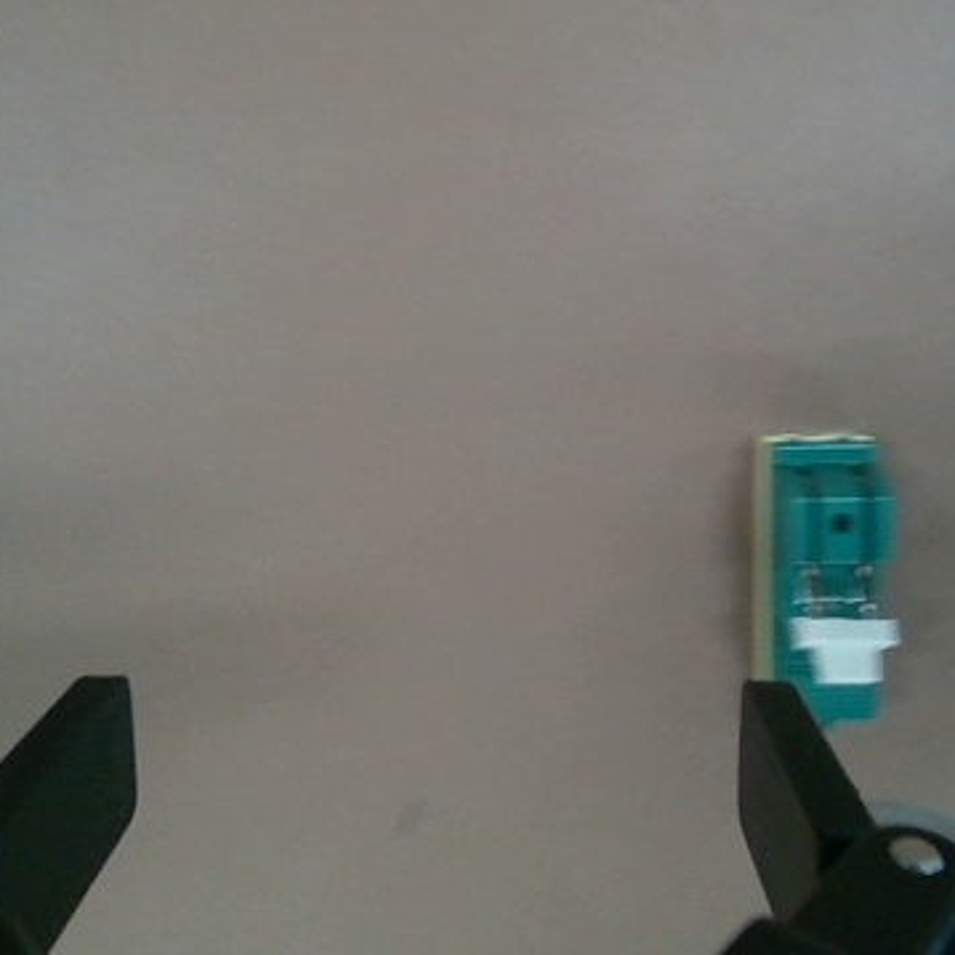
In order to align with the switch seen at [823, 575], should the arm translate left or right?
right
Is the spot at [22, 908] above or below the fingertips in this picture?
below
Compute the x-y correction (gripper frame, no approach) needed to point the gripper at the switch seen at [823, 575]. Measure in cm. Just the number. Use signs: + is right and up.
[13.9, -5.0]
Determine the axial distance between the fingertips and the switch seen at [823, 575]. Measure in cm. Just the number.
24.3
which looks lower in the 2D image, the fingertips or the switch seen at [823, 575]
the fingertips
